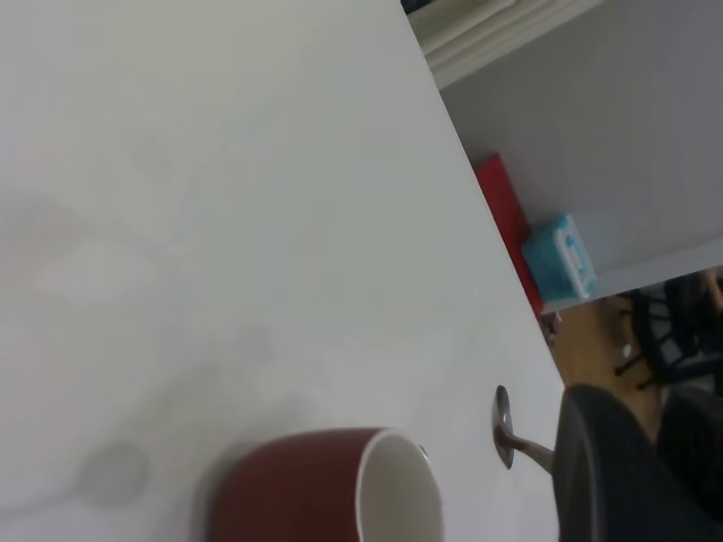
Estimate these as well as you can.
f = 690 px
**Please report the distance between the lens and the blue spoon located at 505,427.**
667 mm

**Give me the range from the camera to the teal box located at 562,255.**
1469 mm

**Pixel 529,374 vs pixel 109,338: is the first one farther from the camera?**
yes

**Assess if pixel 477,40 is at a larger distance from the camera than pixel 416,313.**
yes

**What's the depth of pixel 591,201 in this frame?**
1459 mm

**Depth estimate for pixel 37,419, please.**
278 mm

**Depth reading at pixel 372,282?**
533 mm

